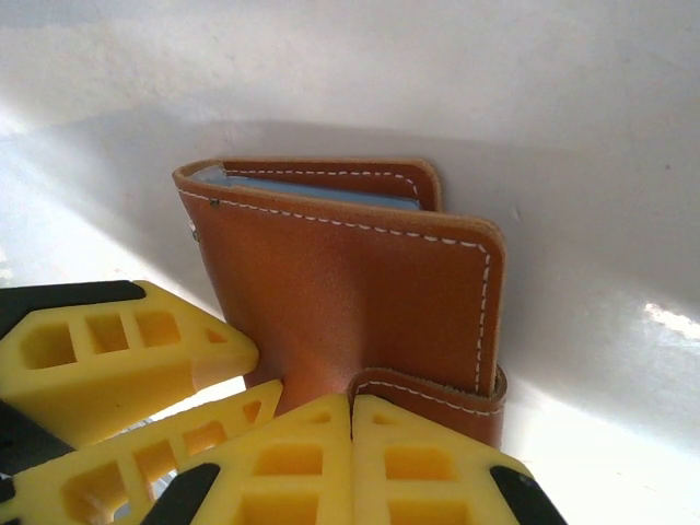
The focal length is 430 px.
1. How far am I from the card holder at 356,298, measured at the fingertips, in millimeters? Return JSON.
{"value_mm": 28}
